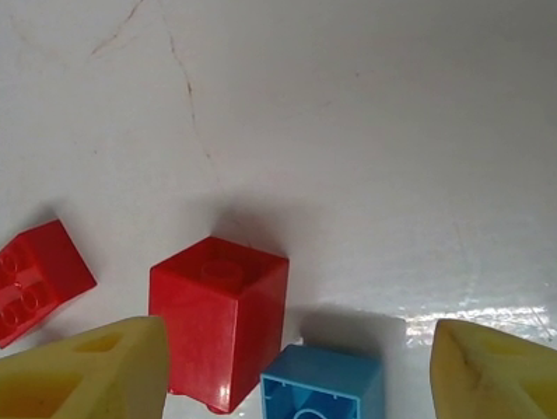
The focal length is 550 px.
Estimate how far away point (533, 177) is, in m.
0.142
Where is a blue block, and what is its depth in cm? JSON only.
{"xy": [321, 394], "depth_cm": 16.4}
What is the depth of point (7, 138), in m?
0.230
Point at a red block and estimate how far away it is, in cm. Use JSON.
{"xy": [219, 292], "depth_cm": 15.4}
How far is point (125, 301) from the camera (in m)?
0.215
